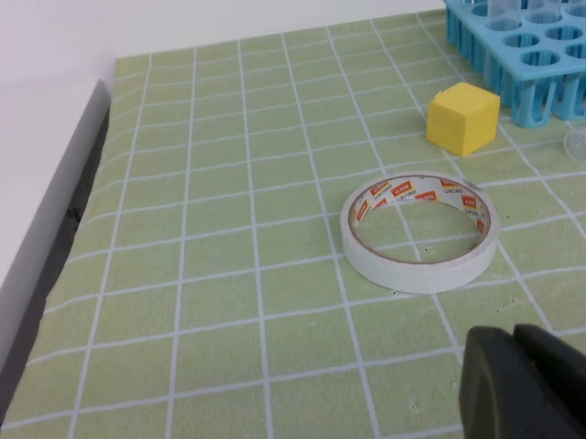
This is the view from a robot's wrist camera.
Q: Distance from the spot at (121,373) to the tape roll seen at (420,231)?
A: The spot at (121,373) lies at a distance from the tape roll seen at (420,231) of about 19.4 cm.
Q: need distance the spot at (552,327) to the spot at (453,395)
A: A string stretched from the spot at (552,327) to the spot at (453,395) would measure 6.7 cm.
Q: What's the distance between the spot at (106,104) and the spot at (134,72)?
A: The distance separating the spot at (106,104) and the spot at (134,72) is roughly 4.7 cm.
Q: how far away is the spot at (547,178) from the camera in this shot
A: The depth of the spot at (547,178) is 37.7 cm.
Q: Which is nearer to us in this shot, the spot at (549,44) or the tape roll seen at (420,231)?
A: The spot at (549,44) and the tape roll seen at (420,231) differ in depth, and the closer of them is the tape roll seen at (420,231).
